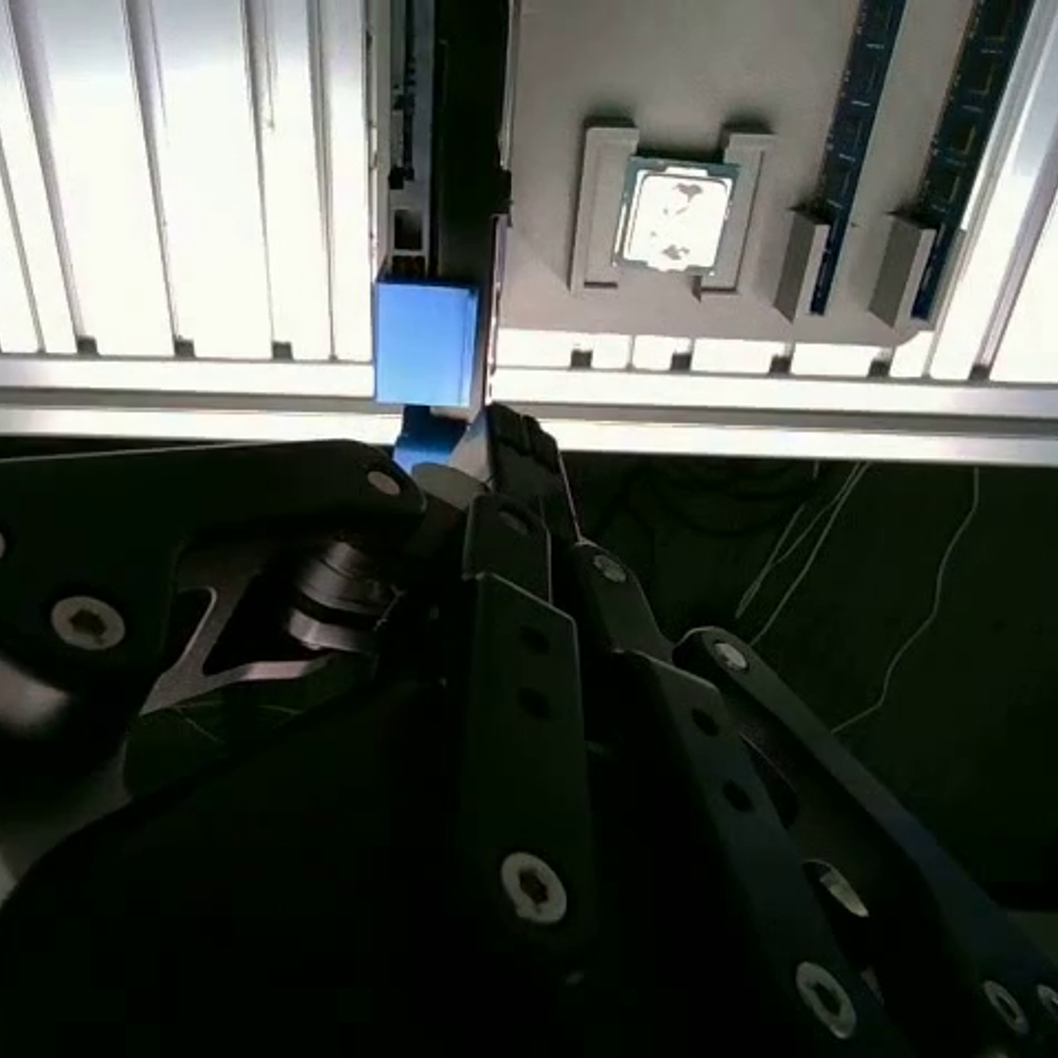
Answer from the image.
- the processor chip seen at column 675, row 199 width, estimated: 4 cm
